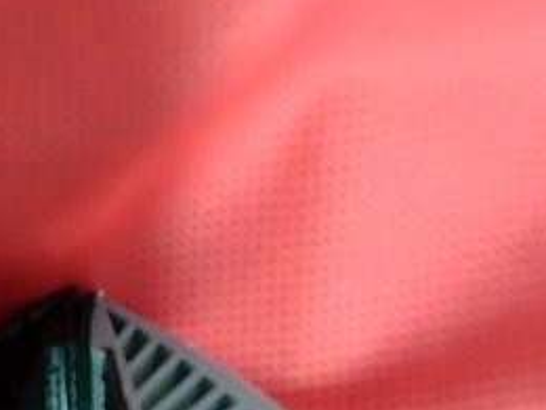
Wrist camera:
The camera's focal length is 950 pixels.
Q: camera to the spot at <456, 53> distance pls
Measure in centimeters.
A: About 13.3 cm
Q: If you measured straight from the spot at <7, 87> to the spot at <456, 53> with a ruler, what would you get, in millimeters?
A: About 60 mm
